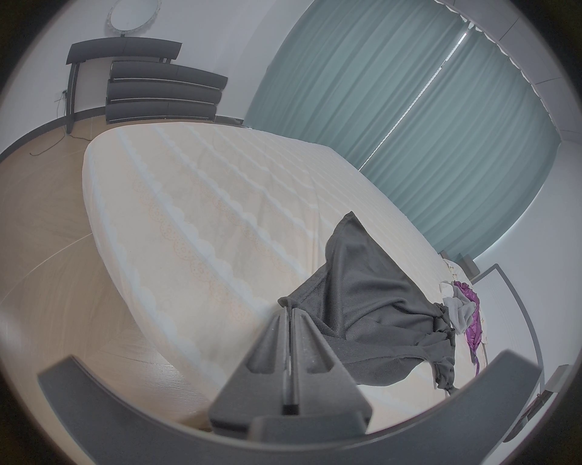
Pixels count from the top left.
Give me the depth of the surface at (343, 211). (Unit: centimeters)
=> Looks like 40.3 cm.
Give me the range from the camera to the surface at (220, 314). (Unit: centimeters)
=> Around 12.6 cm.
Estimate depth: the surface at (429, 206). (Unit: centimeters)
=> Its depth is about 124.0 cm.
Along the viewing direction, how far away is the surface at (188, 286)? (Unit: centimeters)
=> The depth is 12.5 cm.
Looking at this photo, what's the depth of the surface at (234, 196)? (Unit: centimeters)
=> Approximately 22.9 cm.
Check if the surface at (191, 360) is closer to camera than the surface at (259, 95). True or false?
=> true
